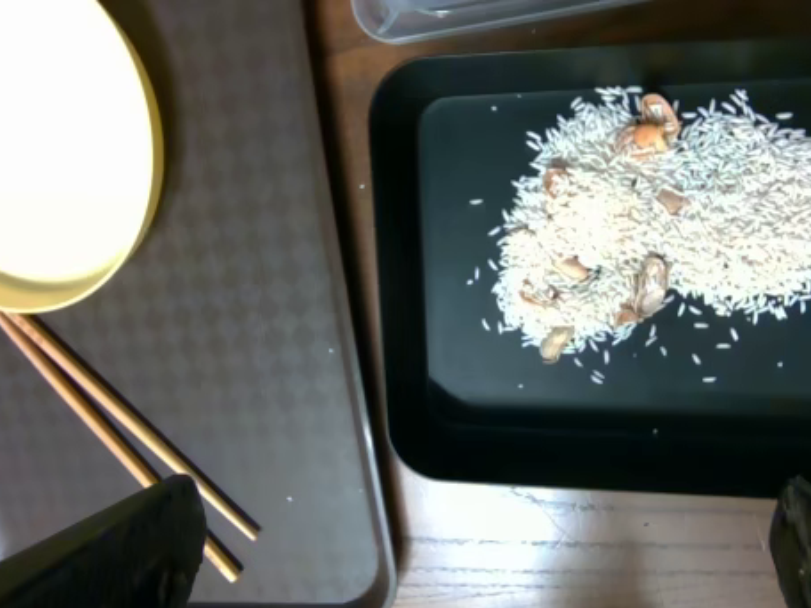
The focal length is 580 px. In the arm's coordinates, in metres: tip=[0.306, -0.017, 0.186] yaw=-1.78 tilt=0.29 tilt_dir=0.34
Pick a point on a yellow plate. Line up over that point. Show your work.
Yellow plate: pixel (36, 107)
Spot straight below the gripper: (542, 317)
Offset right in the picture ~ -0.270 m
Offset up in the picture ~ 0.104 m
Picture right, in the arm's axes = (cos(yaw), sin(yaw)) = (cos(-1.78), sin(-1.78)) = (-0.208, -0.978)
Picture up, in the arm's axes = (-sin(yaw), cos(yaw)) = (0.978, -0.208)
Move = offset right * picture right + offset up * picture up = -0.270 * (-0.208, -0.978) + 0.104 * (0.978, -0.208) = (0.158, 0.242) m
Target = tip + move = (0.306, -0.017) + (0.158, 0.242) = (0.464, 0.225) m
Distance to move = sqrt(0.158**2 + 0.242**2) = 0.289 m
Lined up to begin with (within 0.02 m)? 0.289 >= 0.02, so no
